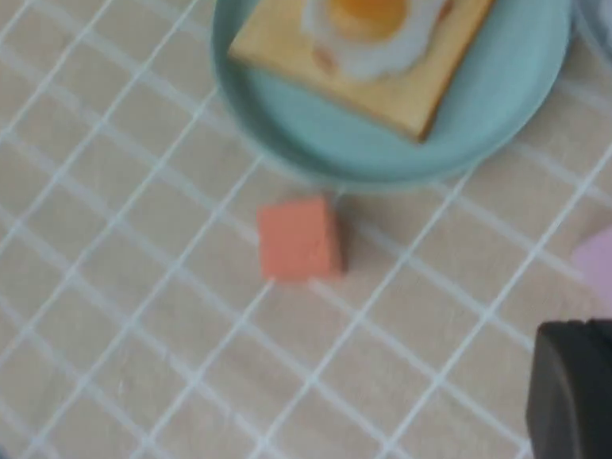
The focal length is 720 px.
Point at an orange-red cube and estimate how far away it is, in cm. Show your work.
Position in the image: (298, 224)
Endpoints: (292, 202), (304, 279)
Apparent size = sqrt((304 - 292)^2 + (279 - 202)^2) = 78 px
True size ≈ 3.9 cm
Distance = focal length * true size / apparent size = 720 * 3.9 / 78 = 36.0 cm
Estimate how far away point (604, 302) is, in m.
0.34
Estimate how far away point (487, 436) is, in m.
0.34
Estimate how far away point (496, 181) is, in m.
0.37
